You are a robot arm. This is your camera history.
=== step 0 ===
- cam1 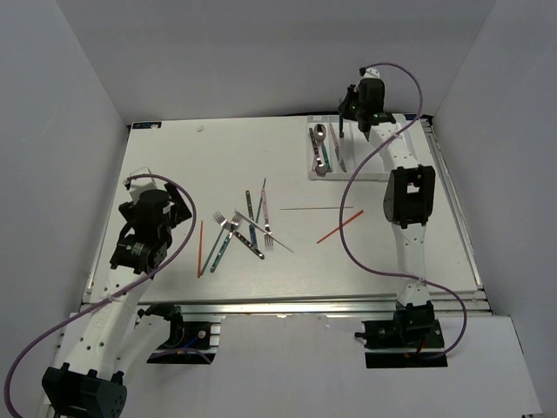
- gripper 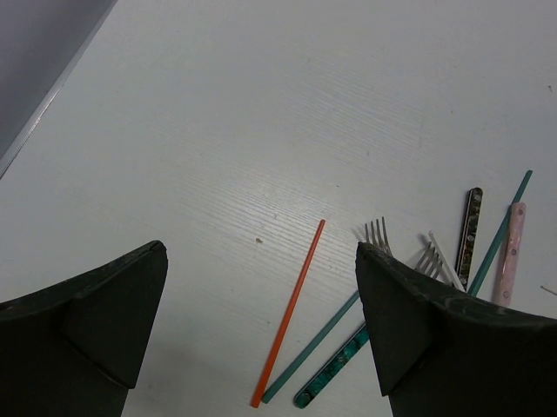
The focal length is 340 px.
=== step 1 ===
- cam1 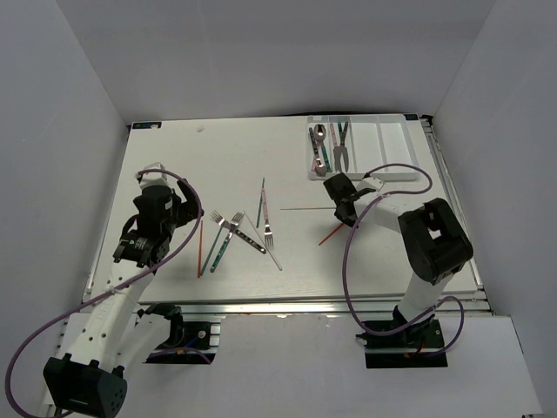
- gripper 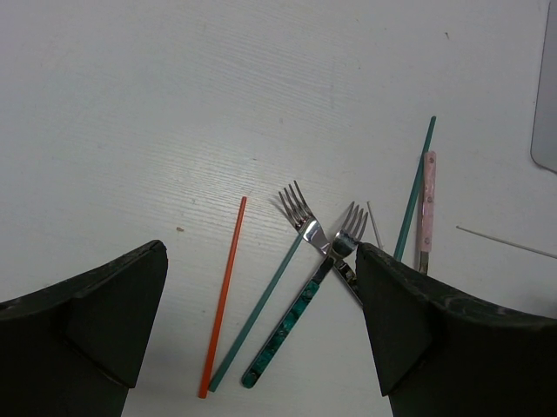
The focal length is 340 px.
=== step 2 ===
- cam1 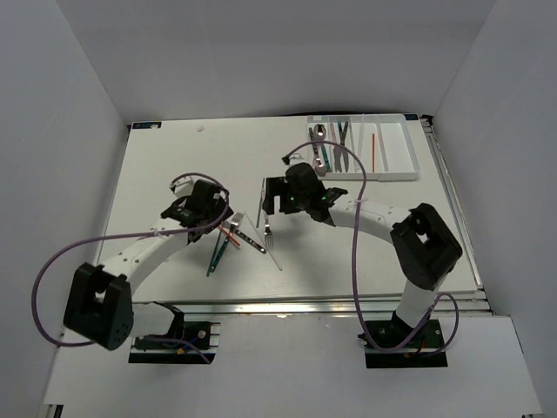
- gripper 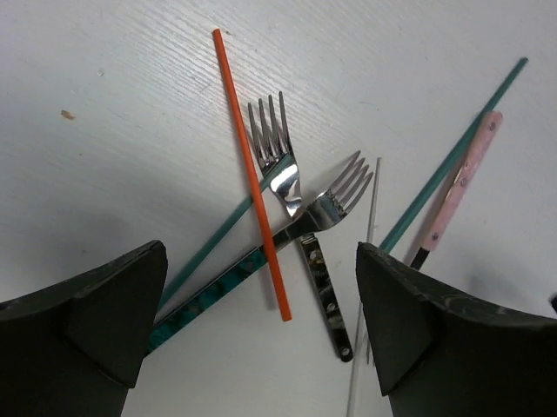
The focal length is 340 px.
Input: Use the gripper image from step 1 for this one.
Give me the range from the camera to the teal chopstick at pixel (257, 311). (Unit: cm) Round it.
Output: 33 cm
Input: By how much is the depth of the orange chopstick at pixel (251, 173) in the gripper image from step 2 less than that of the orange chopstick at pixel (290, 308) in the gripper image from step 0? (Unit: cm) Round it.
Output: 11 cm
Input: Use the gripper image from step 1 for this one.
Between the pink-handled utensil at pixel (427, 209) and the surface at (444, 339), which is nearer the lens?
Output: the surface at (444, 339)
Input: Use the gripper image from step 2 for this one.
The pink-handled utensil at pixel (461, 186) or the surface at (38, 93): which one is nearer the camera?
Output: the surface at (38, 93)
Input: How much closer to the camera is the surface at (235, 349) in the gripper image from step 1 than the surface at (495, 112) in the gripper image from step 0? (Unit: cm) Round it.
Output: 8 cm
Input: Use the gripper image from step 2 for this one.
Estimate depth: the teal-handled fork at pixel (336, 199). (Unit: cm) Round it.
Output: 24 cm
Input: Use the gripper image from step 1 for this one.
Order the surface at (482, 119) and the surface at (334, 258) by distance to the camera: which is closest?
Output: the surface at (334, 258)
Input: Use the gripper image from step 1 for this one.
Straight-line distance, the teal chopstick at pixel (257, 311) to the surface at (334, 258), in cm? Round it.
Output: 9 cm
